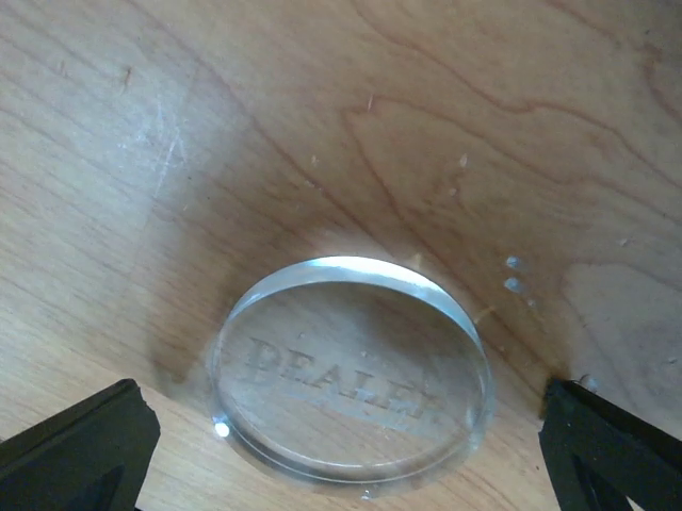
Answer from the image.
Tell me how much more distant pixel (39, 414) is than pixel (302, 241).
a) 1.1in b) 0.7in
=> a)
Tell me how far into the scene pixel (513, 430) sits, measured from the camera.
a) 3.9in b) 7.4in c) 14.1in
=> a)
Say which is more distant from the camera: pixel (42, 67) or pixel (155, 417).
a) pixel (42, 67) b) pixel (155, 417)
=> b)
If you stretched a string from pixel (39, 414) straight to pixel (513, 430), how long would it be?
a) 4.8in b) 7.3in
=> a)
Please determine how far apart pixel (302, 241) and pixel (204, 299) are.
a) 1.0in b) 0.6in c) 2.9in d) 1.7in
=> a)
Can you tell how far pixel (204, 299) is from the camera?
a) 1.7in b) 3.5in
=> b)
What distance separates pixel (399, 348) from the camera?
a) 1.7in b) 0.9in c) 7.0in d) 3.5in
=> d)
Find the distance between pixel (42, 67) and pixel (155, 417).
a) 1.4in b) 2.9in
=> b)
